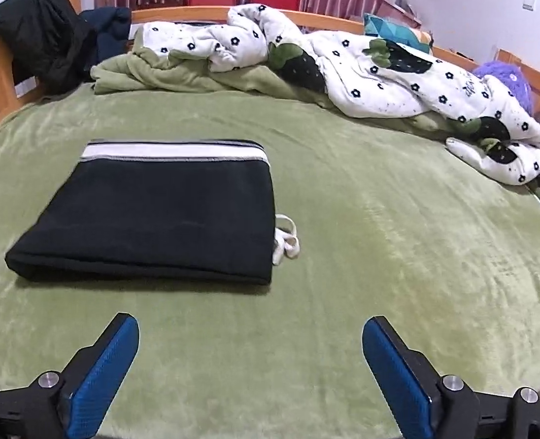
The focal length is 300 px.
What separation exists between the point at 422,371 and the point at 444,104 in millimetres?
860

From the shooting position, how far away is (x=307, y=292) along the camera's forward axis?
0.342m

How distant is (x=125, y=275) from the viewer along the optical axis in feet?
1.058

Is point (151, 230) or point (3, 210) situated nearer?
point (151, 230)

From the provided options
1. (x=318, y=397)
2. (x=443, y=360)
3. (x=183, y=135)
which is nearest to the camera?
(x=318, y=397)

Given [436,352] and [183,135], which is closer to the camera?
[436,352]

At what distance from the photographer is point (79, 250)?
0.286 meters

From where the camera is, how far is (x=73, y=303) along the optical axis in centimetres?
28.2

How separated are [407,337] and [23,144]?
87.3 centimetres

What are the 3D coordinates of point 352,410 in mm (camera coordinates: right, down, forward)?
(83, 181, 243)

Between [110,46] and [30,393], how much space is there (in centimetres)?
122.1

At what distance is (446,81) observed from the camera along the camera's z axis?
70.2 centimetres

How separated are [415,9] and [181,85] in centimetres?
203.2

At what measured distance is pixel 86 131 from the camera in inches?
24.03

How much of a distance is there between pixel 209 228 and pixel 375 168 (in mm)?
394

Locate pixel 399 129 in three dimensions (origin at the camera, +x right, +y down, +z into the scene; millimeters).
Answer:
(373, -260, 790)

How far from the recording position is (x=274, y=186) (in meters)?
0.496

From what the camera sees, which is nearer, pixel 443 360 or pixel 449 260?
pixel 443 360

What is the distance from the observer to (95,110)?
0.714 metres

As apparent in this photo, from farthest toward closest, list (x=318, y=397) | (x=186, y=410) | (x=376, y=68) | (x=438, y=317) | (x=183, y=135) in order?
(x=376, y=68) > (x=183, y=135) > (x=438, y=317) > (x=318, y=397) > (x=186, y=410)

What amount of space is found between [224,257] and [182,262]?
4.6 centimetres

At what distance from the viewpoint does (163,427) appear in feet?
0.696

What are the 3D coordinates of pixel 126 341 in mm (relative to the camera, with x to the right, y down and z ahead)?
(-52, 44, 95)
